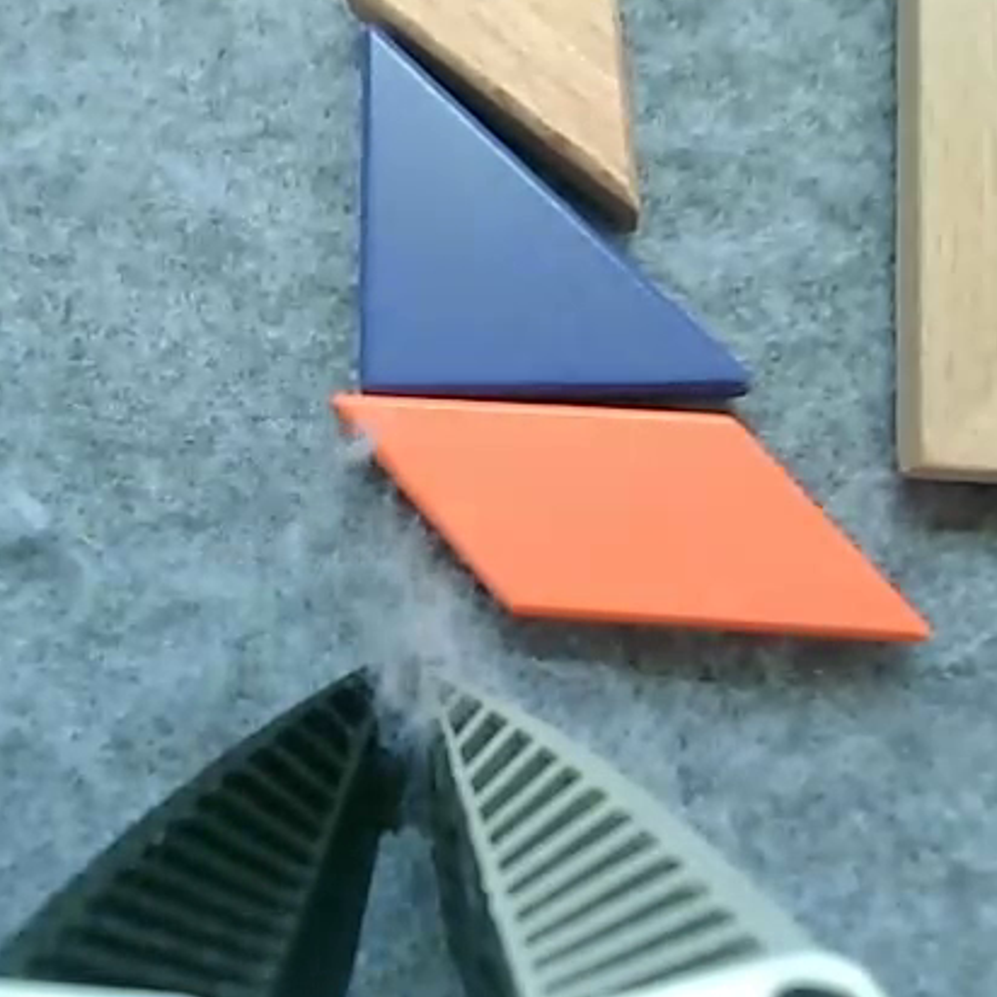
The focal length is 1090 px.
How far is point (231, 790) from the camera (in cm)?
10.4
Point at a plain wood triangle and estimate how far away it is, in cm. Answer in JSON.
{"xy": [523, 49], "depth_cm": 13.3}
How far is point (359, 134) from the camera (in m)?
0.14
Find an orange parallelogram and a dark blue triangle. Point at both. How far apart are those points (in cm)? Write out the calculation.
Orange parallelogram: pixel (632, 519), depth ≈ 12.5 cm
Dark blue triangle: pixel (475, 264), depth ≈ 13.1 cm
Gap across the image ≈ 3.5 cm
Depth gap = 13.1 - 12.5 = 0.6 cm
Distance = √(gap across the image² + depth gap²) = √(3.5² + 0.6²) = 3.6 cm
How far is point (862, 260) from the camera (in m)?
0.14
